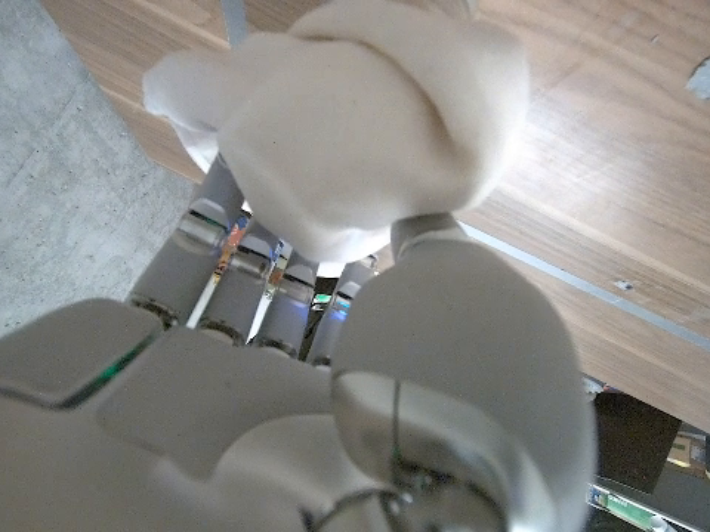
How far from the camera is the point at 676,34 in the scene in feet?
0.542

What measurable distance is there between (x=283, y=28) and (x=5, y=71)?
0.309 meters

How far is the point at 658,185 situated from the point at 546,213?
0.074 meters

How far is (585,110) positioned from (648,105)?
0.028 meters

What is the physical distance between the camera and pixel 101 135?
17.79 inches

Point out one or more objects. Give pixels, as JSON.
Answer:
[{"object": "bunched cloth", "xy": [352, 118]}]

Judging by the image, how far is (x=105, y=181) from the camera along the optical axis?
49.4 centimetres

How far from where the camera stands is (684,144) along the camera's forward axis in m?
0.207

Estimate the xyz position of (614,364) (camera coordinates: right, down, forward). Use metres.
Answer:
(0.405, 0.144, 0.545)

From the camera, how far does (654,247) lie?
28.9 centimetres

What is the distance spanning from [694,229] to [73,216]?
695 mm

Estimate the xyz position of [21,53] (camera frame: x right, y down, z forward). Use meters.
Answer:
(-0.344, -0.202, 0.316)

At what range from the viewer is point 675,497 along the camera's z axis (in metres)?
1.647

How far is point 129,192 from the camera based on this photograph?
0.561 m

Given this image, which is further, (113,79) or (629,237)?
(113,79)

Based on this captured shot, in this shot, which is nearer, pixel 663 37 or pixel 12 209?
pixel 663 37

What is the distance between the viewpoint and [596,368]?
1.952ft

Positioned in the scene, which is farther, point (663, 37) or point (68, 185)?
point (68, 185)
